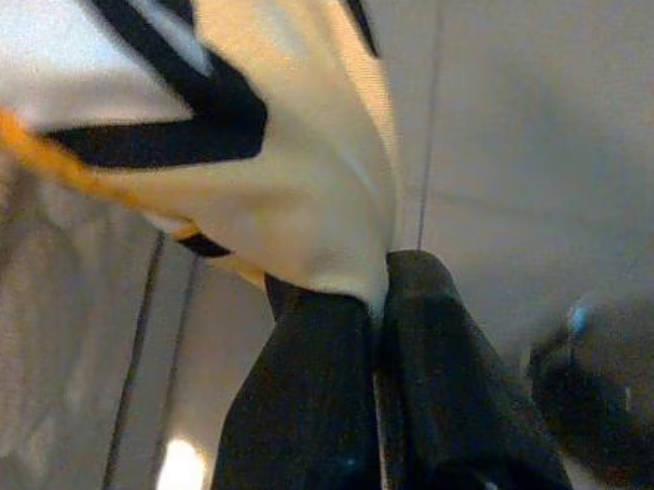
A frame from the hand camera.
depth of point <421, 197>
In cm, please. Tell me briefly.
Point <421, 197> appears at a camera distance of 69.2 cm.

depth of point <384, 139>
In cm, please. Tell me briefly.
Point <384, 139> appears at a camera distance of 9.2 cm.

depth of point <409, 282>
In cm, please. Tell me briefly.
Point <409, 282> appears at a camera distance of 7.9 cm.

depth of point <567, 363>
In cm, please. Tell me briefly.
Point <567, 363> appears at a camera distance of 36.7 cm.

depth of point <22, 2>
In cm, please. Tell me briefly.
Point <22, 2> appears at a camera distance of 6.5 cm.

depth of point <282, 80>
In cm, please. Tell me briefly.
Point <282, 80> appears at a camera distance of 7.6 cm.

